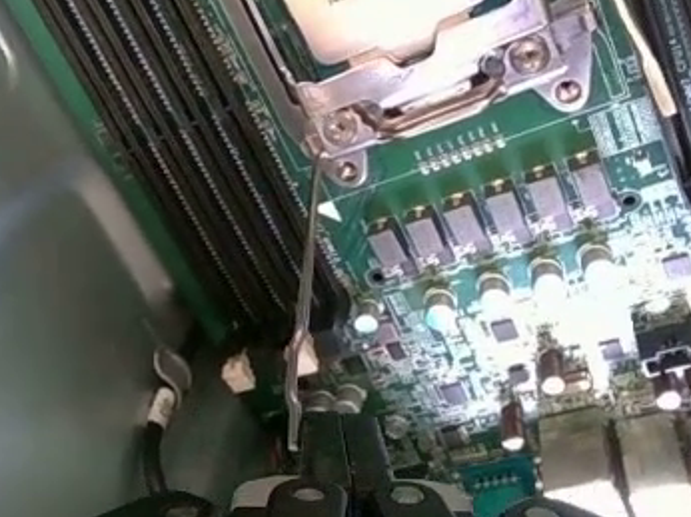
> Tell me whether the surface at <432, 40> is closer to the camera than the surface at <144, 342>. Answer yes or no.
Yes
> Estimate the camera's range to the surface at <126, 452>.
0.198 m
> Is the camera more than 0.1 m away from the surface at <656, 208>? Answer yes or no.
Yes
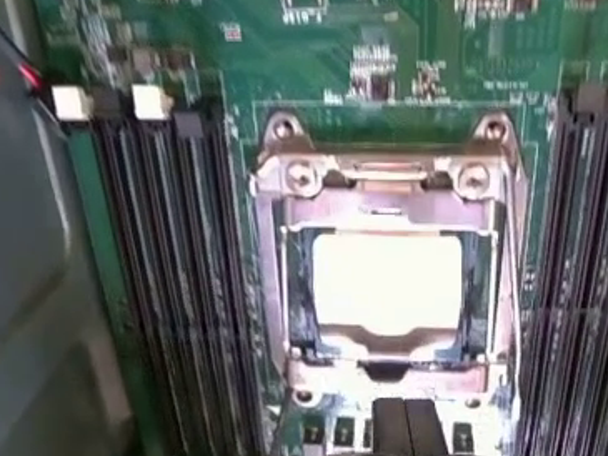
> Estimate the camera's range to the surface at <204, 67>.
0.176 m
> Is the camera more than 0.1 m away from the surface at <510, 50>? Answer yes or no.
Yes
